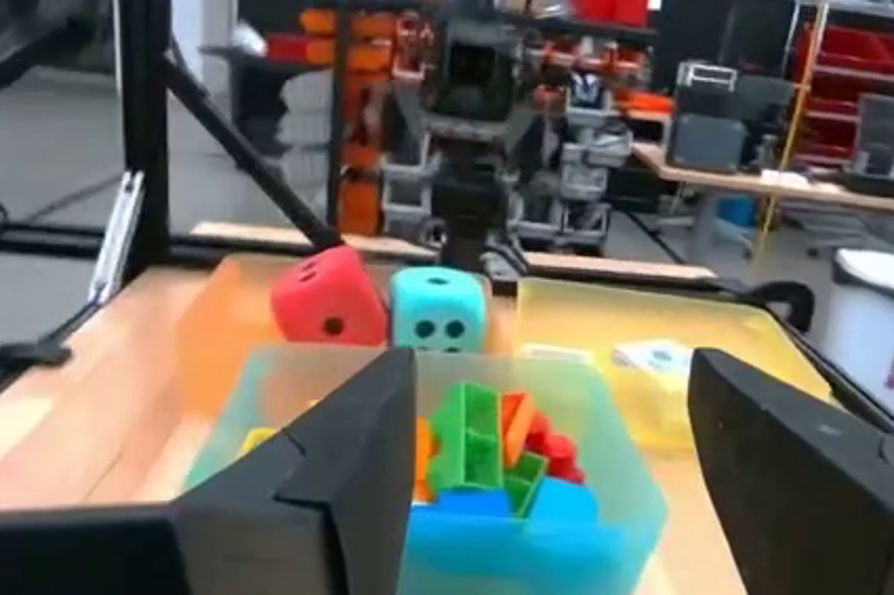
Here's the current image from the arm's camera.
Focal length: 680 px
How far is the small blue brick at pixel 564,501 from the end of the gripper fingers (cm)? 32.6 centimeters
